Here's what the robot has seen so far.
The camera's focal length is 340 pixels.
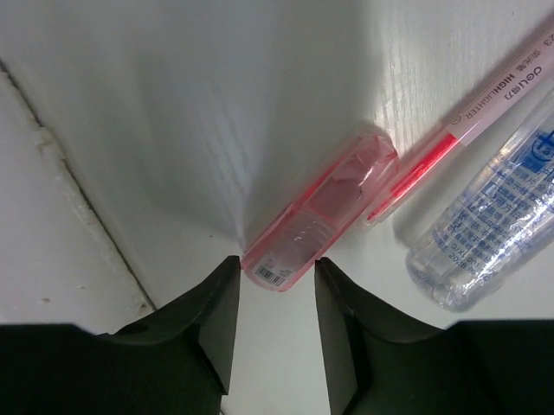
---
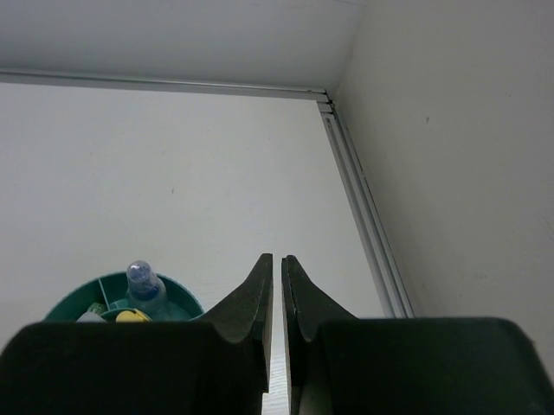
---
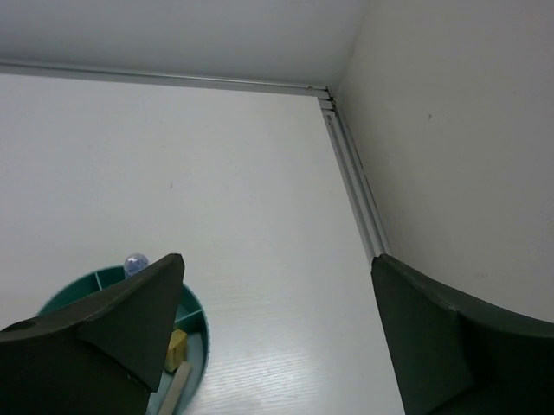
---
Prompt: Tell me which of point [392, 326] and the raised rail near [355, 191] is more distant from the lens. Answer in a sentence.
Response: The raised rail near [355, 191] is the farther one.

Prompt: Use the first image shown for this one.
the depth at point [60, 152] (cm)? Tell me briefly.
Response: Estimated at 14.2 centimetres.

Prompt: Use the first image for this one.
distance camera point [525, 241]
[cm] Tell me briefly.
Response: Roughly 11.3 centimetres.

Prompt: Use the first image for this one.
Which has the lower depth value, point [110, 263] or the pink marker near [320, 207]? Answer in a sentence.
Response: The pink marker near [320, 207] sits closer.

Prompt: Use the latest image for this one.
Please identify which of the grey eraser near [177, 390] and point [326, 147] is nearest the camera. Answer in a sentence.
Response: The grey eraser near [177, 390] is closest.

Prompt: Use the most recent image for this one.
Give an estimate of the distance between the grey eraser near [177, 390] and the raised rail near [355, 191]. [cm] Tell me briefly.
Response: Estimated: 40.5 centimetres.

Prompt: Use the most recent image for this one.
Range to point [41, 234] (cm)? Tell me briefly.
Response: Estimated at 40.7 centimetres.

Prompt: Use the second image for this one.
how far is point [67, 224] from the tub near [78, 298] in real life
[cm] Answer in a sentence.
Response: They're about 15.9 centimetres apart.

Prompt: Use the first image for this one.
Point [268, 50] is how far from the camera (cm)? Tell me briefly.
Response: 11.4 centimetres.

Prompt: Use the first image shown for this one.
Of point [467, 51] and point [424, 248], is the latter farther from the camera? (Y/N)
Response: Y

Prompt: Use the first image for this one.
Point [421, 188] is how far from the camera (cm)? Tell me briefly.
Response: About 13.5 centimetres from the camera.

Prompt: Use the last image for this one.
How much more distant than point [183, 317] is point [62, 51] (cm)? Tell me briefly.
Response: About 27.1 centimetres further away.

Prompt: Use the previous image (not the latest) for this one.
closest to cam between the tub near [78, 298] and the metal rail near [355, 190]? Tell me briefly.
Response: Going with the tub.

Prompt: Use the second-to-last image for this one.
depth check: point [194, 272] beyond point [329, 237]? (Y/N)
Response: N

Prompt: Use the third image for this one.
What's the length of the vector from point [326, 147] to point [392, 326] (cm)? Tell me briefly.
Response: Best guess: 50.5 centimetres.

